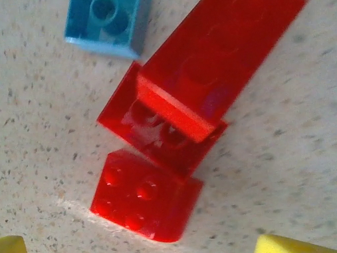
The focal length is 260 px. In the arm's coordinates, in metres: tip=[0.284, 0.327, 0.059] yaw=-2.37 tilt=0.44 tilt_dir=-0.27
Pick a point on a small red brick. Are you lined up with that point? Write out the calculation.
Small red brick: pixel (145, 198)
Where the gripper would land: (153, 222)
Offset right in the picture: about -0.004 m
Offset up in the picture: about 0.011 m
Picture right, in the arm's axes = (cos(yaw), sin(yaw)) = (cos(-2.37), sin(-2.37)) = (-0.717, -0.697)
Picture up, in the arm's axes = (-sin(yaw), cos(yaw)) = (0.697, -0.717)
Move = offset right * picture right + offset up * picture up = -0.004 * (-0.717, -0.697) + 0.011 * (0.697, -0.717) = (0.011, -0.005) m
Target = tip + move = (0.284, 0.327) + (0.011, -0.005) = (0.295, 0.322) m
Distance to move = sqrt(0.011^2 + (-0.005)^2) = 0.012 m
Lined up (within 0.02 m)? 0.012 < 0.02, so yes
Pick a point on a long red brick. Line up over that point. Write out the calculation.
Long red brick: pixel (221, 56)
Where the gripper would land: (153, 222)
Offset right in the picture: about 0.027 m
Offset up in the picture: about 0.067 m
Picture right, in the arm's axes = (cos(yaw), sin(yaw)) = (cos(-2.37), sin(-2.37)) = (-0.717, -0.697)
Picture up, in the arm's axes = (-sin(yaw), cos(yaw)) = (0.697, -0.717)
Move = offset right * picture right + offset up * picture up = 0.027 * (-0.717, -0.697) + 0.067 * (0.697, -0.717) = (0.027, -0.067) m
Target = tip + move = (0.284, 0.327) + (0.027, -0.067) = (0.311, 0.260) m
Distance to move = sqrt(0.027^2 + (-0.067)^2) = 0.072 m
Lined up to begin with (within 0.02 m)? 0.072 >= 0.02, so no
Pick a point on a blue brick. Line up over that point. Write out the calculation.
Blue brick: pixel (109, 19)
Where the gripper would land: (153, 222)
Offset right in the picture: about -0.018 m
Offset up in the picture: about 0.090 m
Picture right, in the arm's axes = (cos(yaw), sin(yaw)) = (cos(-2.37), sin(-2.37)) = (-0.717, -0.697)
Picture up, in the arm's axes = (-sin(yaw), cos(yaw)) = (0.697, -0.717)
Move = offset right * picture right + offset up * picture up = -0.018 * (-0.717, -0.697) + 0.090 * (0.697, -0.717) = (0.076, -0.052) m
Target = tip + move = (0.284, 0.327) + (0.076, -0.052) = (0.360, 0.275) m
Distance to move = sqrt(0.076^2 + (-0.052)^2) = 0.092 m
Lined up to begin with (within 0.02 m)? 0.092 >= 0.02, so no
